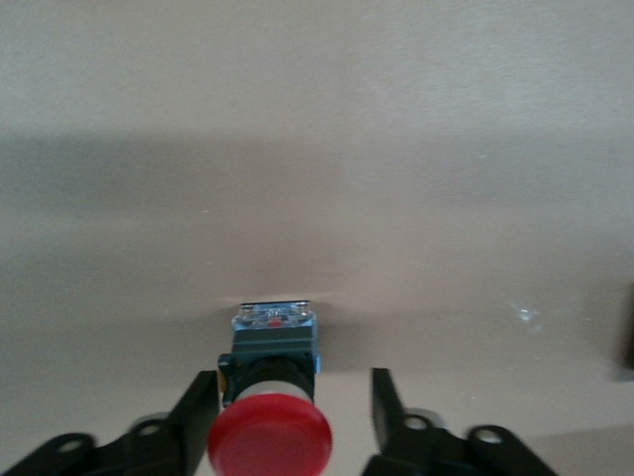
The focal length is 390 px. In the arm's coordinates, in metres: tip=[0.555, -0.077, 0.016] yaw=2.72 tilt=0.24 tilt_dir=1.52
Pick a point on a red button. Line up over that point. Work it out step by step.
Red button: at (268, 420)
Spot straight below the gripper: (294, 350)
Error right in the image: about -0.008 m
Error up in the image: about 0.026 m (as if seen from straight overhead; perspective puts the point's pixel below the landing spot)
Image right, in the arm's axes = (cos(yaw), sin(yaw)) = (cos(2.72), sin(2.72)) = (-0.912, 0.409)
Image up, in the arm's axes = (-sin(yaw), cos(yaw)) = (-0.409, -0.912)
Move = error right * image right + error up * image up = -0.008 * (-0.912, 0.409) + 0.026 * (-0.409, -0.912) = (-0.003, -0.027) m
Target = tip + move = (0.555, -0.077) + (-0.003, -0.027) = (0.552, -0.104) m
Length of the move = sqrt((-0.003)^2 + (-0.027)^2) = 0.027 m
Lined up before moving (within 0.02 m)? 0.027 >= 0.02, so no
